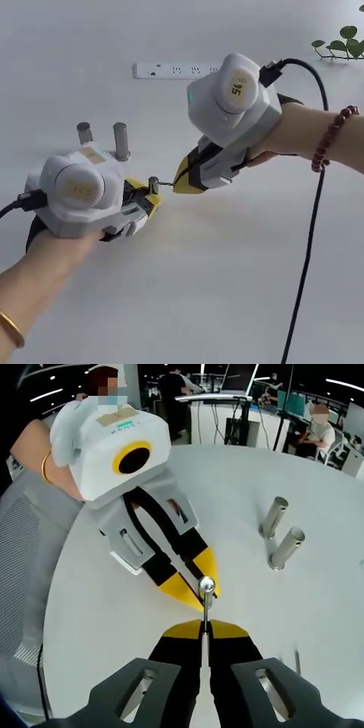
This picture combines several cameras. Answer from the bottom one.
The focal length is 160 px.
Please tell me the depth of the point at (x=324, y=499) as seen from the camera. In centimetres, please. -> 27
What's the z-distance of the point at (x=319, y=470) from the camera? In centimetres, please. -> 36
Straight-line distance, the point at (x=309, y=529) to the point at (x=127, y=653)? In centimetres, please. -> 33
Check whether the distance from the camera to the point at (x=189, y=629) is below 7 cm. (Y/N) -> N
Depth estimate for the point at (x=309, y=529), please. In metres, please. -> 0.22
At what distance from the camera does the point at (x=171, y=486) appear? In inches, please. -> 6
